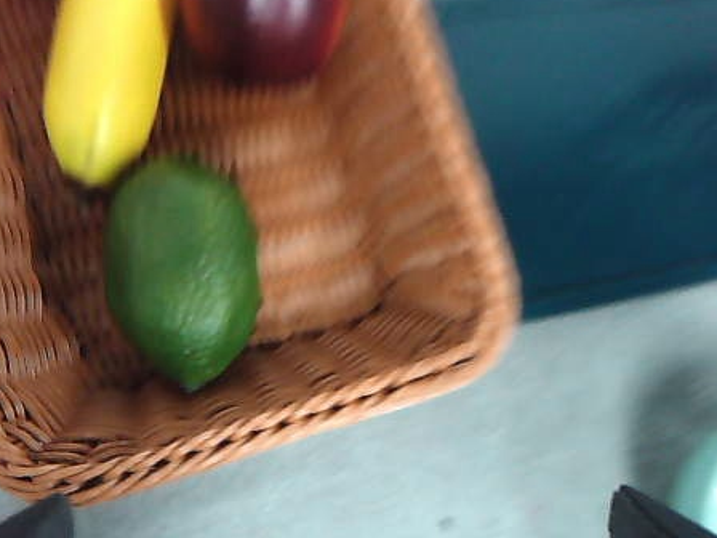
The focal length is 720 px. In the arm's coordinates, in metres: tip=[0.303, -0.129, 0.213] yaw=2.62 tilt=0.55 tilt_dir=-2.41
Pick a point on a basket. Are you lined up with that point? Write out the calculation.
Basket: at (445, 269)
Where the gripper would land: (264, 478)
Gap right in the picture ≈ 0.065 m
Gap up in the picture ≈ 0.080 m
Picture right, in the arm's axes = (cos(yaw), sin(yaw)) = (cos(2.62), sin(2.62)) = (-0.867, 0.498)
Picture up, in the arm's axes = (-sin(yaw), cos(yaw)) = (-0.498, -0.867)
Move = gap right × picture right + gap up × picture up = 0.065 × (-0.867, 0.498) + 0.080 × (-0.498, -0.867) = (-0.096, -0.037) m
Goal = tip + move = (0.303, -0.129) + (-0.096, -0.037) = (0.207, -0.166) m
Length of the move = √((-0.096)² + (-0.037)²) = 0.103 m
Lined up (within 0.02 m)? 0.103 ≥ 0.02, so no
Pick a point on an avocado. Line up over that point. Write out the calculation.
Avocado: at (183, 269)
Where the gripper would land: (264, 478)
Gap right in the picture ≈ -0.034 m
Gap up in the picture ≈ 0.073 m
Picture right, in the arm's axes = (cos(yaw), sin(yaw)) = (cos(2.62), sin(2.62)) = (-0.867, 0.498)
Picture up, in the arm's axes = (-sin(yaw), cos(yaw)) = (-0.498, -0.867)
Move = gap right × picture right + gap up × picture up = -0.034 × (-0.867, 0.498) + 0.073 × (-0.498, -0.867) = (-0.007, -0.080) m
Goal = tip + move = (0.303, -0.129) + (-0.007, -0.080) = (0.296, -0.209) m
Length of the move = √((-0.007)² + (-0.080)²) = 0.080 m
Lined up to begin with (within 0.02 m)? 0.080 ≥ 0.02, so no
